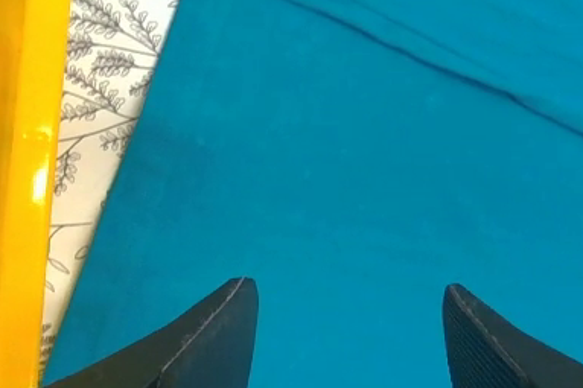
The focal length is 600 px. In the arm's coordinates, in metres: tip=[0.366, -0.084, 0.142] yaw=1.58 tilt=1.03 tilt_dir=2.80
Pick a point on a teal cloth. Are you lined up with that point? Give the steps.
Teal cloth: pixel (411, 99)
Going straight down, the gripper lands at: (205, 279)
Offset right in the picture ~ 0.104 m
Offset up in the picture ~ 0.091 m
Picture right, in the arm's axes = (cos(yaw), sin(yaw)) = (cos(1.58), sin(1.58)) = (-0.009, 1.000)
Picture up, in the arm's axes = (-sin(yaw), cos(yaw)) = (-1.000, -0.009)
Move = offset right * picture right + offset up * picture up = 0.104 * (-0.009, 1.000) + 0.091 * (-1.000, -0.009) = (-0.092, 0.103) m
Target = tip + move = (0.366, -0.084) + (-0.092, 0.103) = (0.274, 0.019) m
Distance to move = sqrt((-0.092)**2 + 0.103**2) = 0.138 m
Lined up (within 0.02 m)? 0.138 >= 0.02, so no
